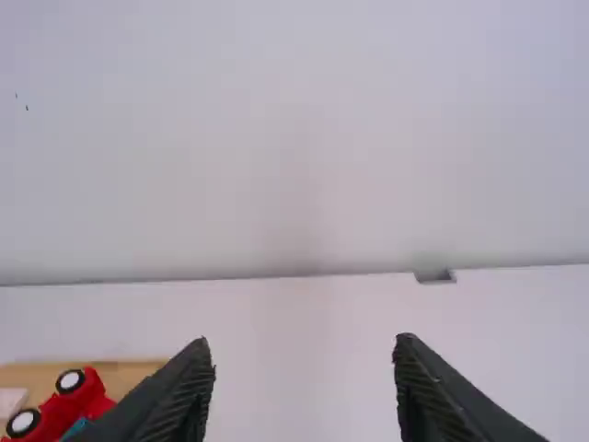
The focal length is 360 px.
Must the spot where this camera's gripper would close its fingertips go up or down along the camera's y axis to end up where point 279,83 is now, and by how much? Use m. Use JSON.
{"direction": "up", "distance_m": 0.212}

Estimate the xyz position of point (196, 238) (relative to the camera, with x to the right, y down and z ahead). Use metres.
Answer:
(-0.170, 0.023, 0.577)

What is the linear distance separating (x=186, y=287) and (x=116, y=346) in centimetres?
13.1

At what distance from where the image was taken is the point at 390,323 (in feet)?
1.701

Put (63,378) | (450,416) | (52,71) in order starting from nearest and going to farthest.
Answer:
(450,416) → (63,378) → (52,71)

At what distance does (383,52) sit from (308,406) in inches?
17.10

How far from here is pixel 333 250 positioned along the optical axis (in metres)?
0.606

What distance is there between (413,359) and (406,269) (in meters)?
0.584

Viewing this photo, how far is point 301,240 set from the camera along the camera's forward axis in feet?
1.936

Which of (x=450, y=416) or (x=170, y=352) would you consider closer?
(x=450, y=416)

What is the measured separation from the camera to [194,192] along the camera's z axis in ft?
1.739

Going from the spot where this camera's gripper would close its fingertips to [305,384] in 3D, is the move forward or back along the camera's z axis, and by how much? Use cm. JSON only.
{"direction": "forward", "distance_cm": 34.7}

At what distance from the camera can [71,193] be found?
1.704 ft

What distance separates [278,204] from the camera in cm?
55.1

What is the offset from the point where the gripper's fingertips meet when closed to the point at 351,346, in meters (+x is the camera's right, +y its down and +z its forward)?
(0.066, 0.131, 0.392)

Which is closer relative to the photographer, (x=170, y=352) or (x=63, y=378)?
(x=63, y=378)

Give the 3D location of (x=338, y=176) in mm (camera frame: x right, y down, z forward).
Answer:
(52, -71, 529)

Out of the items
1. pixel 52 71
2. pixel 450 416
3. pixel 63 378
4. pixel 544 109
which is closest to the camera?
pixel 450 416

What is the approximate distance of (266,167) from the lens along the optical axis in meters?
0.514

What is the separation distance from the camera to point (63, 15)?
39.6 cm

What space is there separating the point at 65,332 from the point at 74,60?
36.5 cm

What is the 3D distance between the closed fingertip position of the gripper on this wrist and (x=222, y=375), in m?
0.404

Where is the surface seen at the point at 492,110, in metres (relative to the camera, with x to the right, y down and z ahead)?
(0.258, -0.155, 0.484)

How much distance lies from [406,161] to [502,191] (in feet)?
0.555

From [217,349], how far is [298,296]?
14.5 cm

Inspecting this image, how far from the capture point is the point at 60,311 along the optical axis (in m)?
0.538
